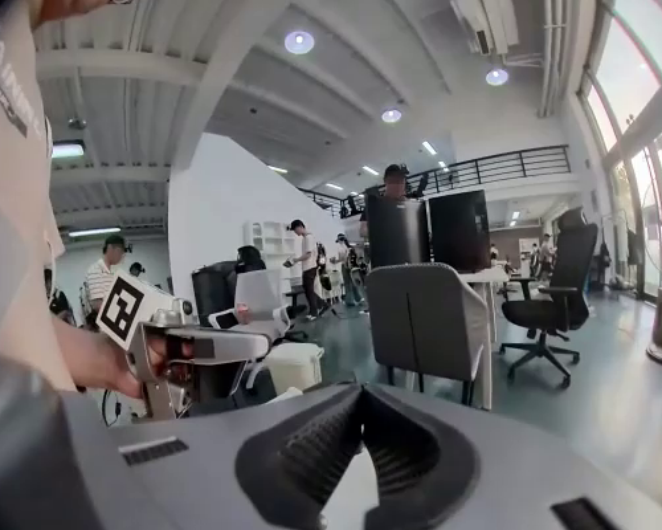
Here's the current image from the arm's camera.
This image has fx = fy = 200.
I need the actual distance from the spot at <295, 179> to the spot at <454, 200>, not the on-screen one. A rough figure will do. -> Approximately 9.5 meters.
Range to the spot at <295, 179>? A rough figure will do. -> Approximately 9.5 meters.
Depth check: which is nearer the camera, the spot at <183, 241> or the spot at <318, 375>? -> The spot at <318, 375>.
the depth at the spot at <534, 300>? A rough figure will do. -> Approximately 1.1 meters.
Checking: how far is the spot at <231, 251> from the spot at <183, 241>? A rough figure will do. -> Approximately 1.0 meters.
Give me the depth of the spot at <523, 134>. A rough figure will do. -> Approximately 3.4 meters.
